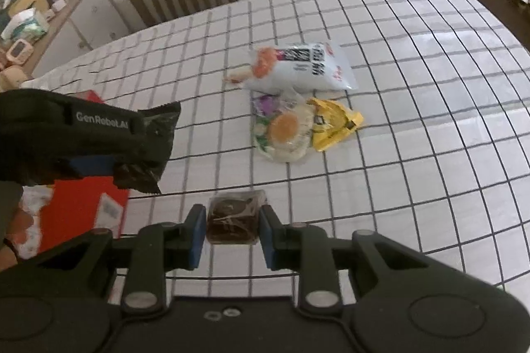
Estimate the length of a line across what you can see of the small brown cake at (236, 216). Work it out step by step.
True span ~ 2.3 cm
Opposite edges: (236, 192), (236, 244)
Span in the image = 244 - 192 = 52 px
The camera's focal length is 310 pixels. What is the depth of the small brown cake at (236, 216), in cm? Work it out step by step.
Distance from the camera = focal length * true span / span in the image = 310 * 2.3 / 52 = 13.7 cm
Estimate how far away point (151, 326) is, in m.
0.049
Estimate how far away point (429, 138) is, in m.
0.262
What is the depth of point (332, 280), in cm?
6.3
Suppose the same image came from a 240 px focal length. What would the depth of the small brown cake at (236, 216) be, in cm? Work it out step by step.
Distance from the camera = focal length * true span / span in the image = 240 * 2.3 / 52 = 10.6 cm
